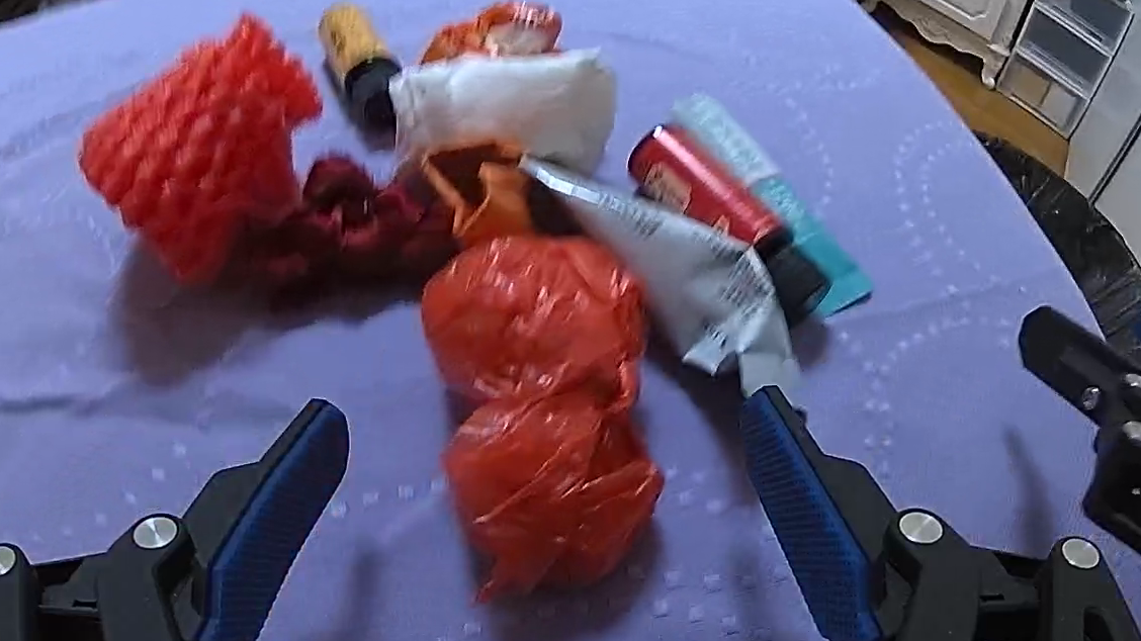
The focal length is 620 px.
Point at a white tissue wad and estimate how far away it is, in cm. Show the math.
Location: (552, 108)
Edges: (397, 121), (615, 110)
Apparent span = sqrt((615 - 397)^2 + (121 - 110)^2) = 218 px
Physical span ≈ 6.2 cm
Distance from the camera = focal length * physical span / apparent span = 620 * 6.2 / 218 = 17.6 cm
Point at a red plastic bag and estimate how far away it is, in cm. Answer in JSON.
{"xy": [535, 328], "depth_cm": 11.1}
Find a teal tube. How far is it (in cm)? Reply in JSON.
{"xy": [698, 112], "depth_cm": 20.7}
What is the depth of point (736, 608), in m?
0.110
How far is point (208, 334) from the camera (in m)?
0.152
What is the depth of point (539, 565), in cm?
10.1
